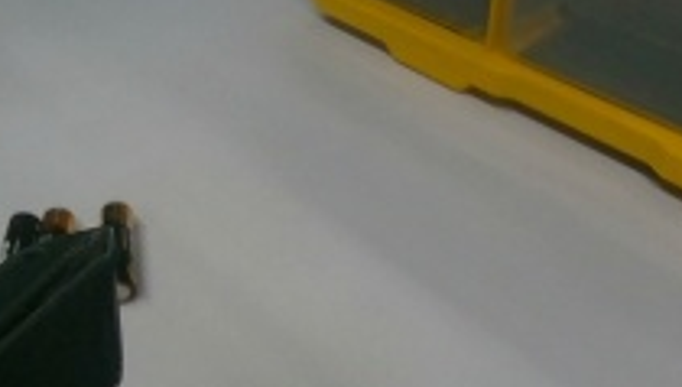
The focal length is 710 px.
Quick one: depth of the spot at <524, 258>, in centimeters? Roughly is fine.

~30 centimeters

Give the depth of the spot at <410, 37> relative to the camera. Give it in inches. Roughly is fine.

~16 inches

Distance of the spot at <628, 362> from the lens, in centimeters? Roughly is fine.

~25 centimeters

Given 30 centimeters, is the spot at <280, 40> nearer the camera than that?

no

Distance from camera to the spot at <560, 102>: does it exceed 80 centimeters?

no

